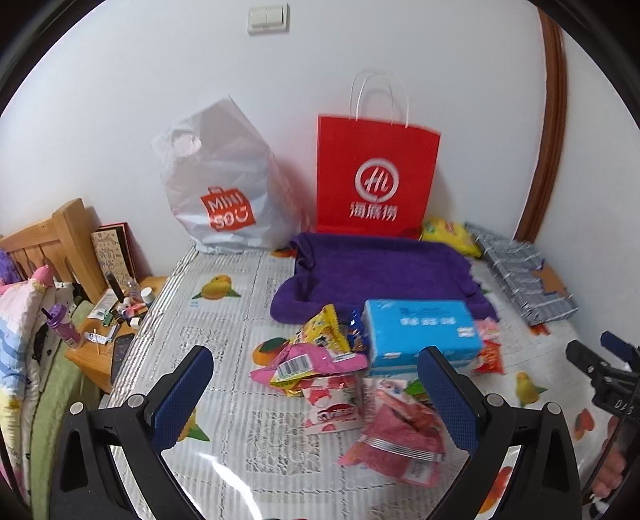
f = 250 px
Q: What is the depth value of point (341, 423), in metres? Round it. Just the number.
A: 0.24
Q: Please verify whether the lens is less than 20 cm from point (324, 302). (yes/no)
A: no
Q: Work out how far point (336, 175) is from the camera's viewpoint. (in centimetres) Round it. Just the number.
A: 43
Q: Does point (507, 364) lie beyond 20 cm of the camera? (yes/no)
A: yes
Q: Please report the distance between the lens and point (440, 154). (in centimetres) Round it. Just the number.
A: 50
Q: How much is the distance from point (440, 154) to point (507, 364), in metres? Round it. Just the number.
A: 0.49
